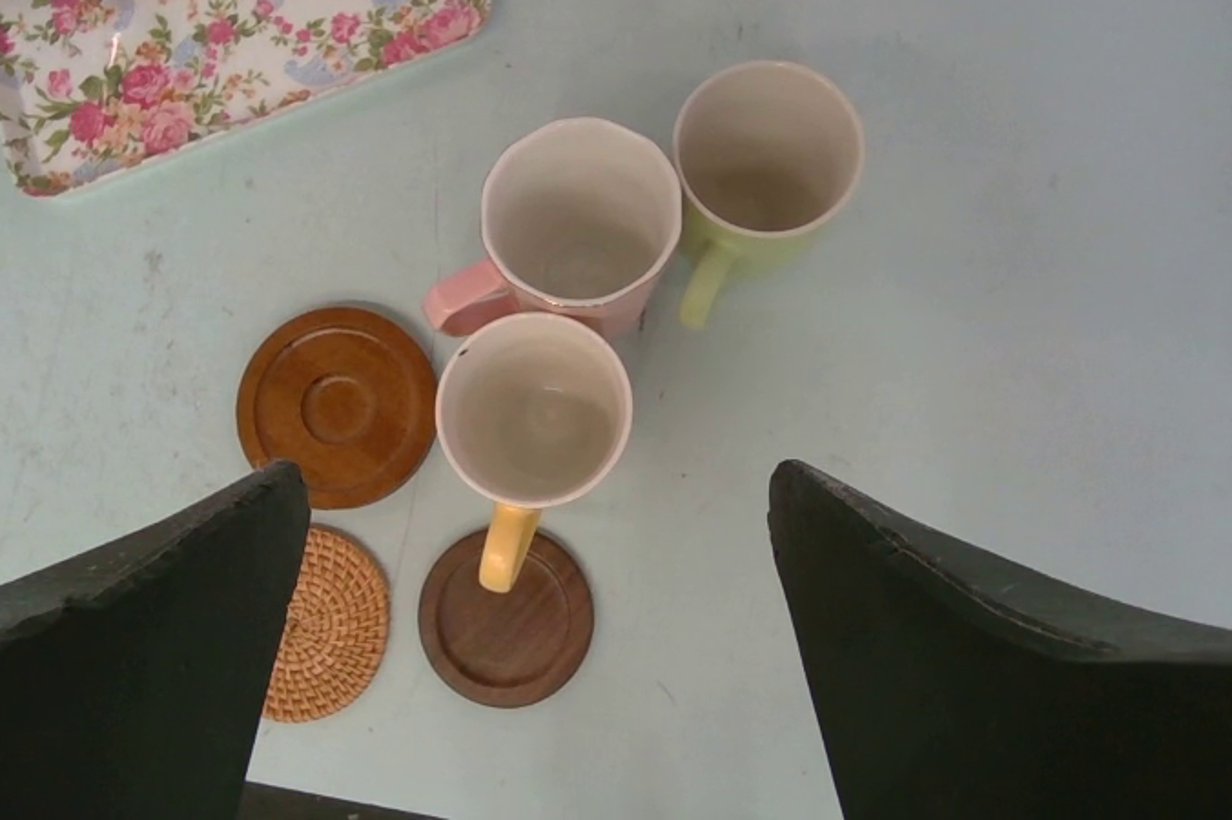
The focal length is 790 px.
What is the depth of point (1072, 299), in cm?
41.5
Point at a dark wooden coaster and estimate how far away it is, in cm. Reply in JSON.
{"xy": [507, 616], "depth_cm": 40.0}
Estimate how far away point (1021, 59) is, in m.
0.439
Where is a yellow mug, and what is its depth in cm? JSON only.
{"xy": [531, 410], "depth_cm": 40.9}
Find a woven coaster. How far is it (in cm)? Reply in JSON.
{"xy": [328, 618], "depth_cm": 40.6}
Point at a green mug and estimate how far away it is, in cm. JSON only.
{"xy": [764, 143], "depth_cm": 37.1}
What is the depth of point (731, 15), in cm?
45.5
